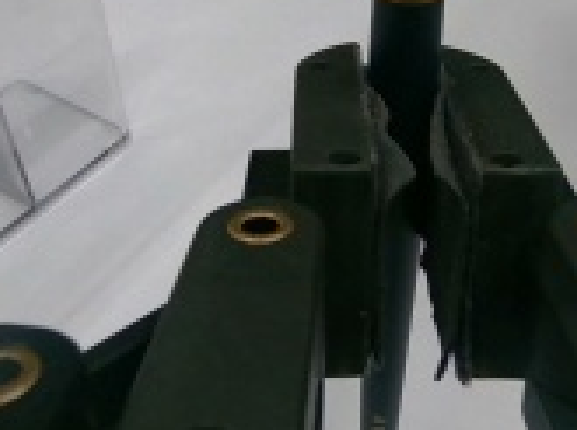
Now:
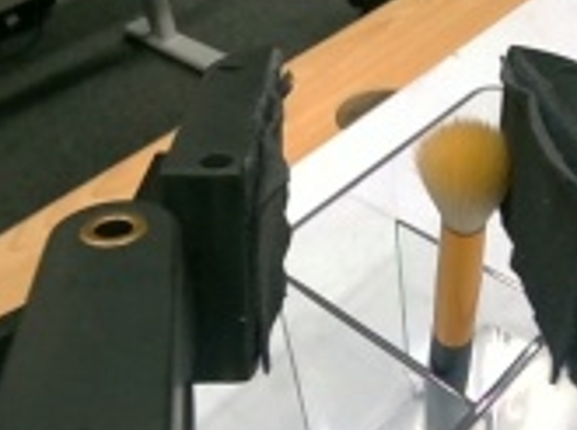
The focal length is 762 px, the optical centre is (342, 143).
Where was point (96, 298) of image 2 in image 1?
on the gripper
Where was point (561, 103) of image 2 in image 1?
on the gripper
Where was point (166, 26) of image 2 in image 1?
out of view
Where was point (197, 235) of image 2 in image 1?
on the gripper
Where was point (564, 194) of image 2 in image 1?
on the gripper
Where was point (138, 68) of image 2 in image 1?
out of view
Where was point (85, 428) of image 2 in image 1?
on the gripper
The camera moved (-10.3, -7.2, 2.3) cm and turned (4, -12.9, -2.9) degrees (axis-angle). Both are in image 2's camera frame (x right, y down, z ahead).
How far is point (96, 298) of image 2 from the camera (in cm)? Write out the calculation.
Same point in image 1: it moves with the camera, so can't triangulate
Depth by eye ≈ 6.5 cm
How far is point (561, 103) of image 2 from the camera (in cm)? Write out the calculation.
Same point in image 1: it moves with the camera, so can't triangulate
Depth by eye ≈ 9.6 cm
